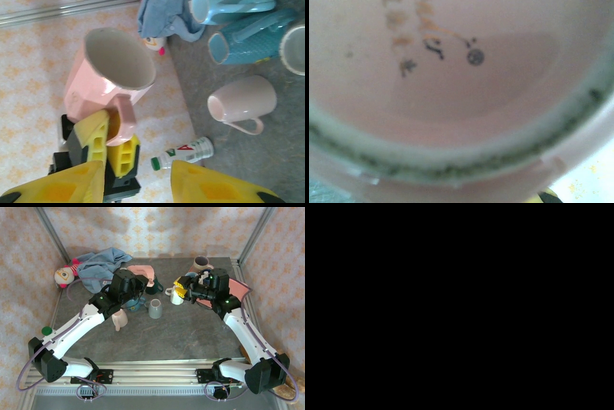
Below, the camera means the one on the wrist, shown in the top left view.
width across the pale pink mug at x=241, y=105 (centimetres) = 10.4
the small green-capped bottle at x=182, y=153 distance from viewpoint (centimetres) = 64.2
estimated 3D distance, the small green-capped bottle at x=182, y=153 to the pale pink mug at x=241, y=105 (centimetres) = 32.1
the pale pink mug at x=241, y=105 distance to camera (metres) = 0.371
